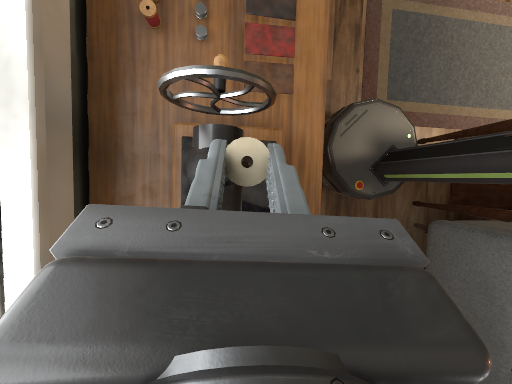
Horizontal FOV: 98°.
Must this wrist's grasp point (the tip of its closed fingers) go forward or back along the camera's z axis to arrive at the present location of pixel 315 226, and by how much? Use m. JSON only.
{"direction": "back", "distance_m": 0.085}

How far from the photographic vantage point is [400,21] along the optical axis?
4.563ft

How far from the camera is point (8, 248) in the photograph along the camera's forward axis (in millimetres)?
332

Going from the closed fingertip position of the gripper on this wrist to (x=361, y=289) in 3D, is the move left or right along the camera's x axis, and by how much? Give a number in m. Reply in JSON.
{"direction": "right", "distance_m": 0.035}

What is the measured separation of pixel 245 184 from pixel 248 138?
0.097ft

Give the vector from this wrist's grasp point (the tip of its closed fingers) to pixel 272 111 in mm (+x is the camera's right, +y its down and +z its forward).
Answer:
(47, -168, 381)

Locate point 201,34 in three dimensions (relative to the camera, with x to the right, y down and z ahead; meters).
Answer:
(-0.120, -0.348, 0.495)

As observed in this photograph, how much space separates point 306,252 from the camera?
0.068m

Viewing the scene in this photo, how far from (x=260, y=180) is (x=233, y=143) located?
29mm

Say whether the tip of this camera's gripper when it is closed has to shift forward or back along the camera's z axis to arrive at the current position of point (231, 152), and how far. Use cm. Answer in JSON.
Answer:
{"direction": "back", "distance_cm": 1.8}

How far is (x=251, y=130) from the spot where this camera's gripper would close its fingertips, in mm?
340

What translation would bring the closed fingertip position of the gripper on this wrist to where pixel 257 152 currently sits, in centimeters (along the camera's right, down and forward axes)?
(0.8, 0.2, -1.7)

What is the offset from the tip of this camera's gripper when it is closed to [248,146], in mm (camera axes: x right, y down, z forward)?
(2, -2, -17)

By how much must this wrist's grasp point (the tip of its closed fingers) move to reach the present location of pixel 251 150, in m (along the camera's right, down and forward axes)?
(0.004, 0.001, -0.017)

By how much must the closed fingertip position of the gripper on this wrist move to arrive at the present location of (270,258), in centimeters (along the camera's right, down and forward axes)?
(1.1, 4.7, -9.6)

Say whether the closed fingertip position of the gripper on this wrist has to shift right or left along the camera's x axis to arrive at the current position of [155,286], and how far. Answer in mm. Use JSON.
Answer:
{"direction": "left", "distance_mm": 17}

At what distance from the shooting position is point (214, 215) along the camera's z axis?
0.249 ft

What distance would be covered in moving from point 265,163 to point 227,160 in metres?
0.025

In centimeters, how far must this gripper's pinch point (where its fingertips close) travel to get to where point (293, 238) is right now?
10.1

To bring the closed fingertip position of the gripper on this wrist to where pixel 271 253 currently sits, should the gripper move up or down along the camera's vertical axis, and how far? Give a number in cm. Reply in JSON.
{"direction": "down", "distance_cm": 4.6}
